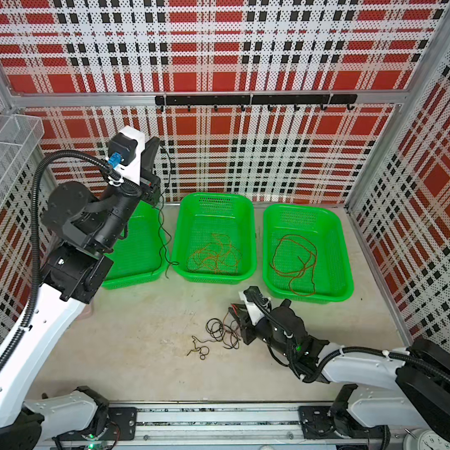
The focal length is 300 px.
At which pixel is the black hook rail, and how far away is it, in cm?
(189, 101), 89.7 cm
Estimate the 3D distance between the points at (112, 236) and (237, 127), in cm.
71.2
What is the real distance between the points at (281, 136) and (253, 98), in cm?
20.4
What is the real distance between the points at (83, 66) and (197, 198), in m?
0.549
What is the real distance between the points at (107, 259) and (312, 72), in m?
0.806
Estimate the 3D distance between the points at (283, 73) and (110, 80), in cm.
49.9
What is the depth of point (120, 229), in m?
0.474
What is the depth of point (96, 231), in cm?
42.5
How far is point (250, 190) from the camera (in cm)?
125.5
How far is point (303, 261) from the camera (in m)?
1.054
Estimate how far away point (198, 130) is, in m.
1.030
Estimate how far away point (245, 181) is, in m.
1.214
